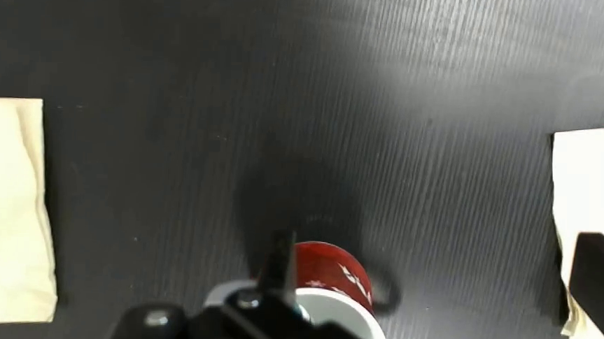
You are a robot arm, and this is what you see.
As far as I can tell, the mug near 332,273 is 33.0 cm from the camera.
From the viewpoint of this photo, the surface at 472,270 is 38.7 cm away.
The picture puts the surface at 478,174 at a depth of 37.5 cm.
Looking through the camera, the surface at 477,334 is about 39.5 cm away.
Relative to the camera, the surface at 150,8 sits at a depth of 36.3 cm.
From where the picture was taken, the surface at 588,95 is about 36.3 cm away.
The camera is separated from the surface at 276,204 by 38.3 cm.
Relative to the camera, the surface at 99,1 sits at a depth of 36.4 cm.
